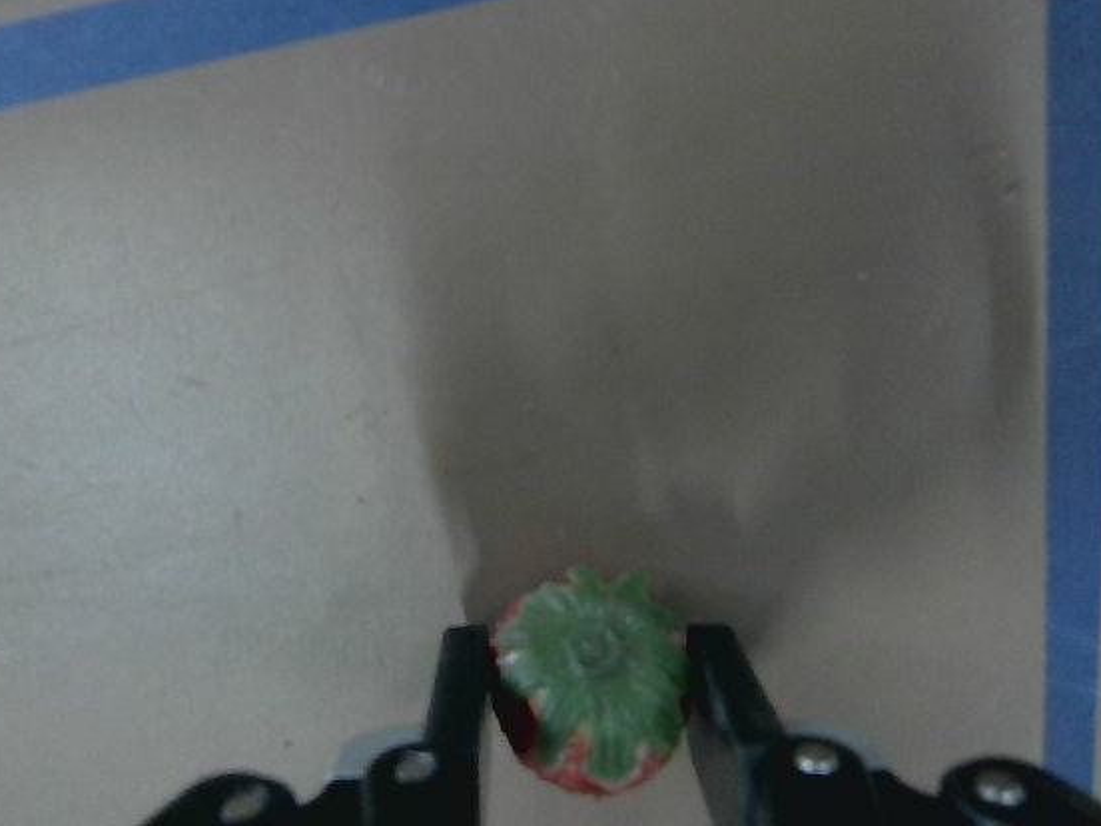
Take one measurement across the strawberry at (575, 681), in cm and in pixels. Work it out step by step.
Physical size: about 2.8 cm
Edges: (499, 681), (689, 681)
Apparent size = 689 - 499 = 190 px
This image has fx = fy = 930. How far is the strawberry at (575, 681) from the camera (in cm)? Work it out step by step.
Depth = focal length * physical size / apparent size = 930 * 2.8 / 190 = 13.7 cm
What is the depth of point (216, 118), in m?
0.126
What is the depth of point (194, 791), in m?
0.106
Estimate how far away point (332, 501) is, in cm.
14.8
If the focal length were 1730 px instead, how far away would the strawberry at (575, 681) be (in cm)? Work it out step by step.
Depth = focal length * physical size / apparent size = 1730 * 2.8 / 190 = 25.5 cm
